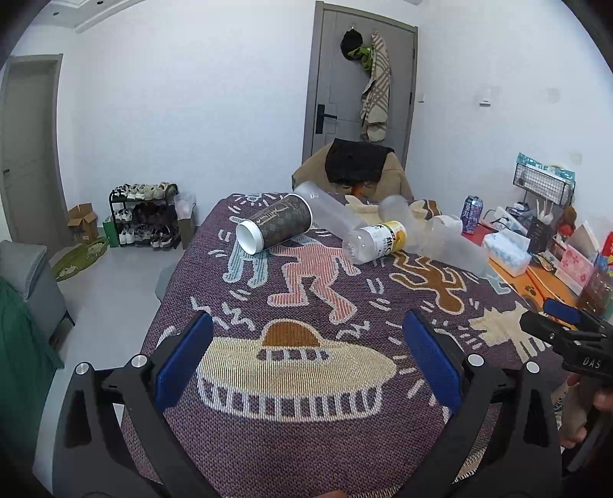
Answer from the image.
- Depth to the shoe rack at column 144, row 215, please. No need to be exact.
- 159 cm
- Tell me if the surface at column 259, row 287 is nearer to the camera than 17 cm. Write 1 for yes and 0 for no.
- 0
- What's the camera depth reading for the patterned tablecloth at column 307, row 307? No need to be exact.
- 32 cm
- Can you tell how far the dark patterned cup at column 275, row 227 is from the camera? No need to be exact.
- 42 cm
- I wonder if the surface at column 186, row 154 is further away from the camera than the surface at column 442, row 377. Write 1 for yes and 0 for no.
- 1
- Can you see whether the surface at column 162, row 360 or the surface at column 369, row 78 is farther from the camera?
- the surface at column 369, row 78
